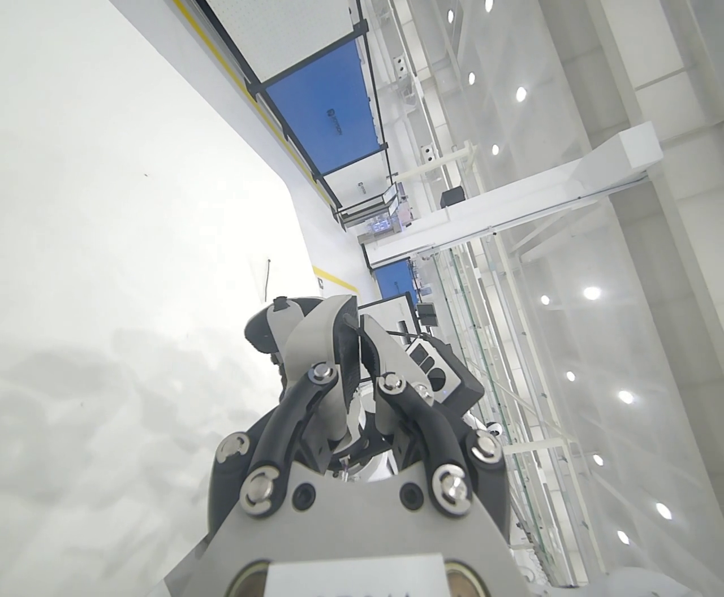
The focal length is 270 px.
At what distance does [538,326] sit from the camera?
4132 mm

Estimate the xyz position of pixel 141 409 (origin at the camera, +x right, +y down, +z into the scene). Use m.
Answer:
(-0.176, 0.077, 0.206)

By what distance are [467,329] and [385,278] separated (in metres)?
1.920

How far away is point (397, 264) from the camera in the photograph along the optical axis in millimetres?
4120

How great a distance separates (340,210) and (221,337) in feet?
11.931

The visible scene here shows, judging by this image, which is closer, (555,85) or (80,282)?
(80,282)

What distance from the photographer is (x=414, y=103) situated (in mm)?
4064

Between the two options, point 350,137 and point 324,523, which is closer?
point 324,523

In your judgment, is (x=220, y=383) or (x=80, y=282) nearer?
(x=80, y=282)

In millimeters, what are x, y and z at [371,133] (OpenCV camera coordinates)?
(154, -1837, 2563)

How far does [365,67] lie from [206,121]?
372.5 cm

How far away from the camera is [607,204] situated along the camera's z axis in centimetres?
250.2

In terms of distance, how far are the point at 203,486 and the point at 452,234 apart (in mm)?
3540

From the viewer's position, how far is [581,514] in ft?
12.648

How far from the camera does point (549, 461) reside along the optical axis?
422.7 centimetres

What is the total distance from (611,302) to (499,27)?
3575 millimetres

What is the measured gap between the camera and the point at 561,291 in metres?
3.474

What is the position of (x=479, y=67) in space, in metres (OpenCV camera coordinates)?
(1.784, -3.582, 3.605)

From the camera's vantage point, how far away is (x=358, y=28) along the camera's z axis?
1.705 m

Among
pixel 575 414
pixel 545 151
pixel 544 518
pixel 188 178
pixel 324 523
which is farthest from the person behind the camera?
pixel 544 518

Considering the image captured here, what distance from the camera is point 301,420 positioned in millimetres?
78

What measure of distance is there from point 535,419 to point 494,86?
205.24 inches

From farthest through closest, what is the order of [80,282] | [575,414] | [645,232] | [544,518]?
[544,518] > [575,414] > [645,232] > [80,282]
